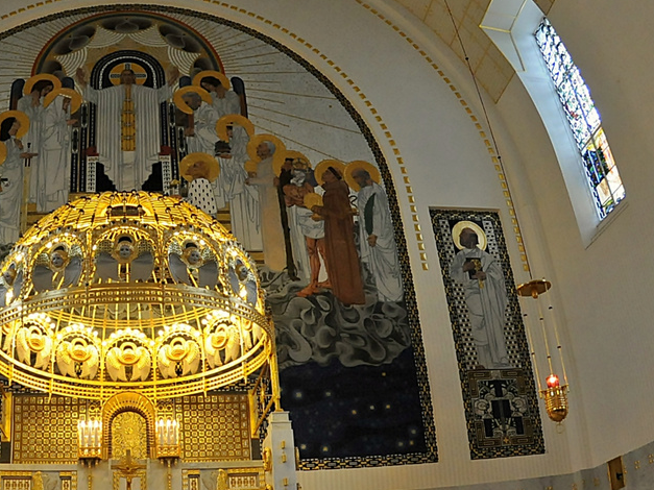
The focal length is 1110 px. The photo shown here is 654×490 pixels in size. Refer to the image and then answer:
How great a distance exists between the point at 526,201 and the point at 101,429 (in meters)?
6.73

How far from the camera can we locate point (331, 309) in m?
15.1

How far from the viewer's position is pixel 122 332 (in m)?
13.2

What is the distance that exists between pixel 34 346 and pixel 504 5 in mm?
7725

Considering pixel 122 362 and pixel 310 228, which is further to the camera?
pixel 310 228

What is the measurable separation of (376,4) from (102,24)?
4.04 metres

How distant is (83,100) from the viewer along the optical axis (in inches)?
631

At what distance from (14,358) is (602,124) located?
7551 millimetres

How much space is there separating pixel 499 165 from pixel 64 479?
7.46m

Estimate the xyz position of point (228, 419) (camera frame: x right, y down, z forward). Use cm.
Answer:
(-128, 229, 1439)

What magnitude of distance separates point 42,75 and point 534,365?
8014mm

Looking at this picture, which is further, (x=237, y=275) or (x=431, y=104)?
(x=431, y=104)

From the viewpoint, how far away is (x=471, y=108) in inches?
649

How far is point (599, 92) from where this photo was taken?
1383 cm

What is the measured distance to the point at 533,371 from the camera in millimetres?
14997

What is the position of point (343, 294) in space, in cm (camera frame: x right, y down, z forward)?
(20, 68, 1522)

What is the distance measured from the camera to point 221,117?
53.1 feet

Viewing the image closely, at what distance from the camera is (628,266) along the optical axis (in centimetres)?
1397

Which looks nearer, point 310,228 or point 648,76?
point 648,76

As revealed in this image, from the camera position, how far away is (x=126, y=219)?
12168mm

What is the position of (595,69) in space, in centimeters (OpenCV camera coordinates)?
(303, -201, 1372)
